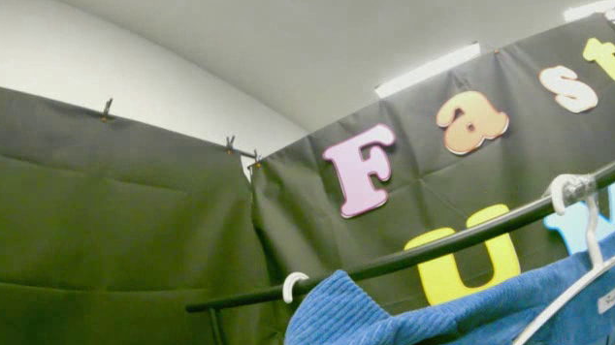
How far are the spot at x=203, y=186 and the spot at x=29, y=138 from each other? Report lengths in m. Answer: 0.684 meters
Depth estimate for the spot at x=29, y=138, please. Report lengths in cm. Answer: 66.9 centimeters
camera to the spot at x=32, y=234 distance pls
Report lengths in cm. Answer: 54.8 centimeters
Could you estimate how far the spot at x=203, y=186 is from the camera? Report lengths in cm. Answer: 113.7 centimeters
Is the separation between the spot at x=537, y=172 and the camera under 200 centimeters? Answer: yes
